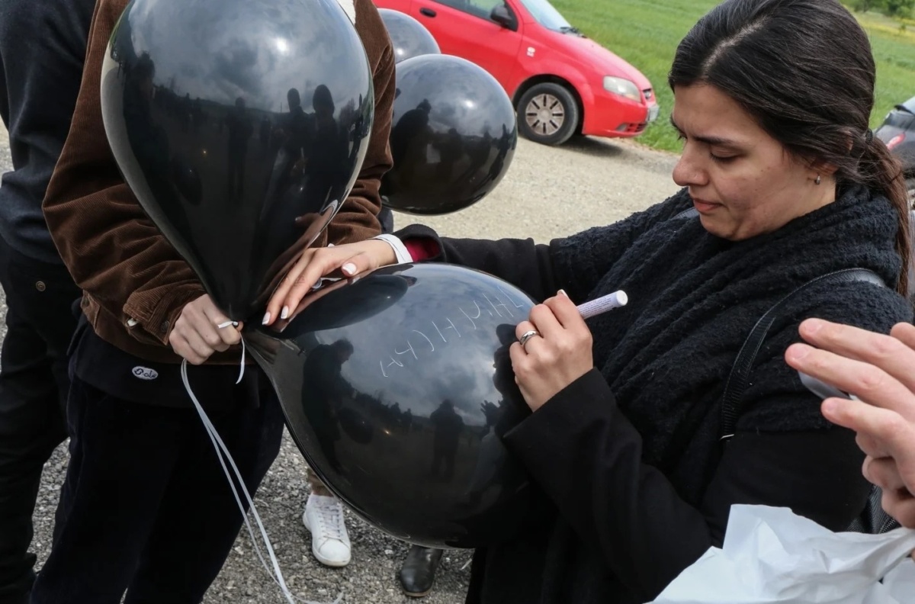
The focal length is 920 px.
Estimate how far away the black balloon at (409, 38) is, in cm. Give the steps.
Edges: (381, 8), (399, 62)
True span ≈ 19.9 cm
Span in the image = √((399 - 381)² + (62 - 8)²) = 57 px
Distance from the camera = focal length × true span / span in the image = 920 × 19.9 / 57 = 321.2 cm
